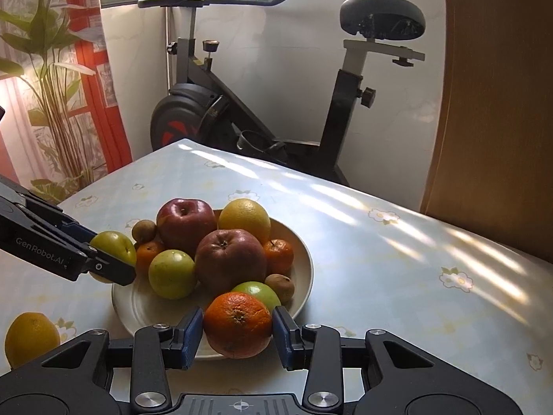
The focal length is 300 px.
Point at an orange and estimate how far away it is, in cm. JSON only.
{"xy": [236, 322], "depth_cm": 13.5}
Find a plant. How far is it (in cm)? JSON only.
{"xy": [44, 36], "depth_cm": 51.2}
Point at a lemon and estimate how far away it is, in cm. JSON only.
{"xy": [30, 336], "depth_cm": 20.2}
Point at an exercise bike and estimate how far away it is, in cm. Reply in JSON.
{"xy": [202, 109], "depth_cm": 94.6}
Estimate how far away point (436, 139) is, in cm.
32.8
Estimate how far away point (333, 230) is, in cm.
35.1
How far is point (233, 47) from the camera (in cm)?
102.8
